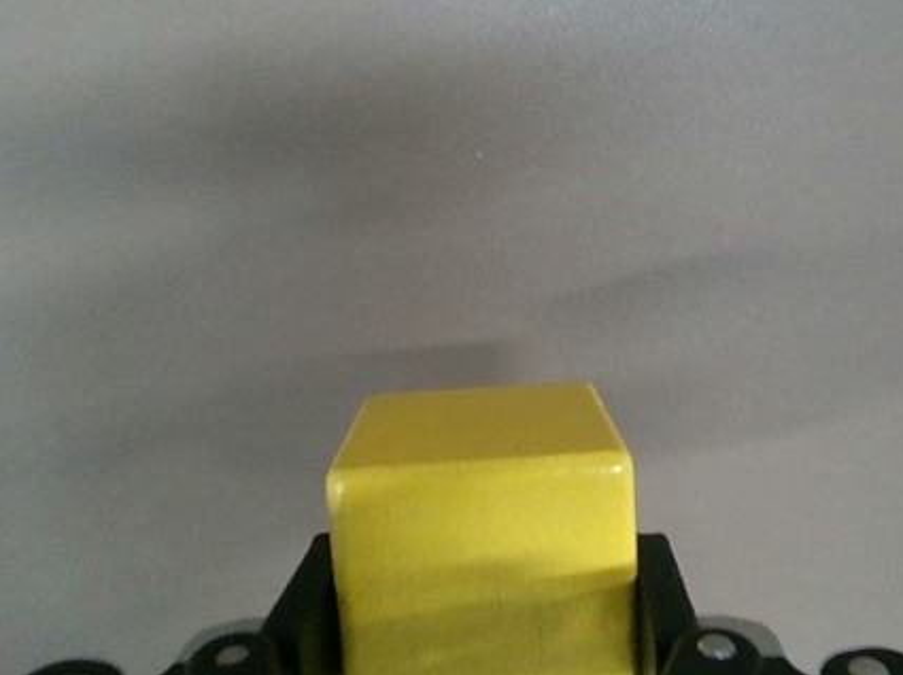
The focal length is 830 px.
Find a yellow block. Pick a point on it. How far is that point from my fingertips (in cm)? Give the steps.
Where the fingertips would meet: pixel (492, 572), depth: about 16.4 cm
Yellow block: pixel (483, 504), depth: about 12.9 cm
Ahead = object depth - fingertip depth = 12.9 - 16.4 = -3.5 cm
Right of the fingertips: about 0.1 cm
Down from the fingertips: about -2.3 cm
Distance = sqrt(ahead^2 + right^2 + down^2) = sqrt((-3.5)^2 + 0.1^2 + (-2.3)^2) = 4.2 cm
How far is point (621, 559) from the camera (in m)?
0.133
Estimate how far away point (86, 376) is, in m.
0.216
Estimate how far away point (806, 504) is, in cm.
24.4
